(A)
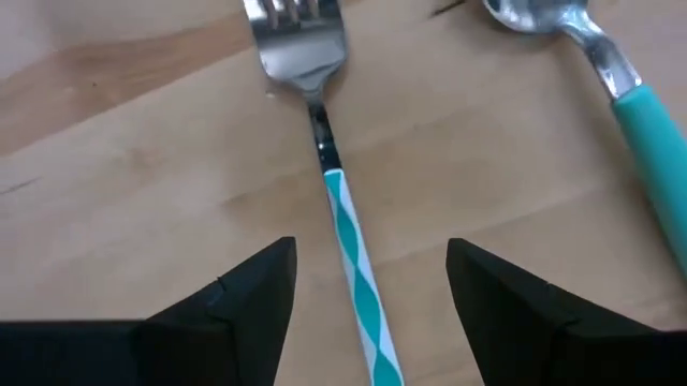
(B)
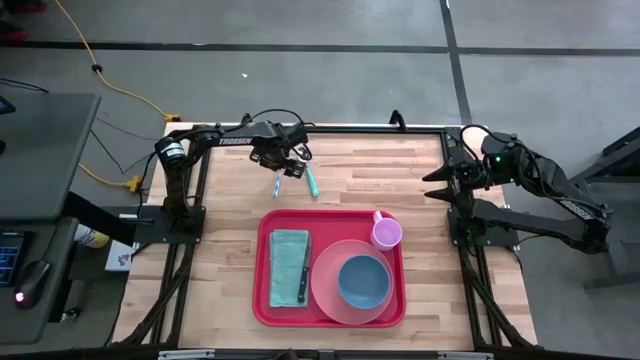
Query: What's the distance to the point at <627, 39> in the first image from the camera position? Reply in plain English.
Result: Its depth is about 11.4 cm.
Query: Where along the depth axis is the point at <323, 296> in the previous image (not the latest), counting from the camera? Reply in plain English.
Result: Its depth is about 14.3 cm.
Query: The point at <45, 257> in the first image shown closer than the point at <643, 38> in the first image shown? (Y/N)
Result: N
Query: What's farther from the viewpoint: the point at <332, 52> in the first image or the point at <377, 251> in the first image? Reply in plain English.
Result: The point at <377, 251> in the first image sits farther back.
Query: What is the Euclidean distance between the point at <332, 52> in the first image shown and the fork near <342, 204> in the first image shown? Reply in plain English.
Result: Around 5.3 cm.
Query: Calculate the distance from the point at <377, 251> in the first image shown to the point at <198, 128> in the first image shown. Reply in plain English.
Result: Close to 8.1 cm.
